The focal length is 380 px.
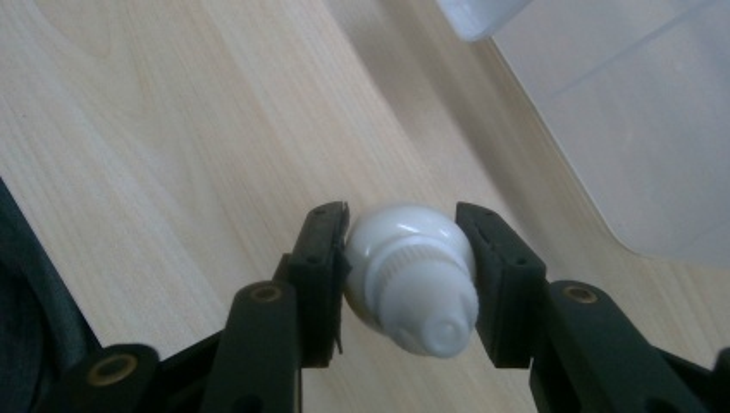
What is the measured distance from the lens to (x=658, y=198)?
0.568 feet

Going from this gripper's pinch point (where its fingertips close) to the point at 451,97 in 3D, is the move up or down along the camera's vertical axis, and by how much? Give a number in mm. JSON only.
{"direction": "up", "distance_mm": 56}

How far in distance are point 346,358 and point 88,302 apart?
0.11m

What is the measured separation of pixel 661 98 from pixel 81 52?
0.859 ft

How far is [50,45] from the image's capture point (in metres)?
0.16

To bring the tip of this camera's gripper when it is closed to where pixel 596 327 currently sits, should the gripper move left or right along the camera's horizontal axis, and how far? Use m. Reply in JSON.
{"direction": "right", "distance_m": 0.028}

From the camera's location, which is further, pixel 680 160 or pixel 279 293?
pixel 680 160

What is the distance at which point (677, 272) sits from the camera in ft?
0.57

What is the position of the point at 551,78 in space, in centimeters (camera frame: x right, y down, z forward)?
(8.6, -5.9, 17.1)

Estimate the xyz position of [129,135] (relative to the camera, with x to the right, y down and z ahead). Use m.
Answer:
(-0.100, -0.030, 0.159)

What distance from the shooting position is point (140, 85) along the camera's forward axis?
160 millimetres

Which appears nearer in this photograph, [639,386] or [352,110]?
[639,386]

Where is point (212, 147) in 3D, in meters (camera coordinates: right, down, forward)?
(-0.065, -0.025, 0.161)

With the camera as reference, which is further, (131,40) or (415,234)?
(131,40)

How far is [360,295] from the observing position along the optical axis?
8.2 cm

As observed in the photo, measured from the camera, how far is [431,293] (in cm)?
6.8

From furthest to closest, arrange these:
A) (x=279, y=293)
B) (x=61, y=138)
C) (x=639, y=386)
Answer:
1. (x=61, y=138)
2. (x=279, y=293)
3. (x=639, y=386)

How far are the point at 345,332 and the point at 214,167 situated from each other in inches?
3.59

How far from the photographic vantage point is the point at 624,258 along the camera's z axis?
17.1cm

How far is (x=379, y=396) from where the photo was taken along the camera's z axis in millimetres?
163

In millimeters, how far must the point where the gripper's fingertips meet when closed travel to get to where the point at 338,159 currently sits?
62

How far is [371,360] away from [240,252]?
2.90 inches

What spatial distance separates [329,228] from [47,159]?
0.470 ft

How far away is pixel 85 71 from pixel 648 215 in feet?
0.85

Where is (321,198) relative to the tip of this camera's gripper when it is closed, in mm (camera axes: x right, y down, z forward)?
(-28, -10, 51)

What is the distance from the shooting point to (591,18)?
0.17 m

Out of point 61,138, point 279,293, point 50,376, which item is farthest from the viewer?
point 50,376
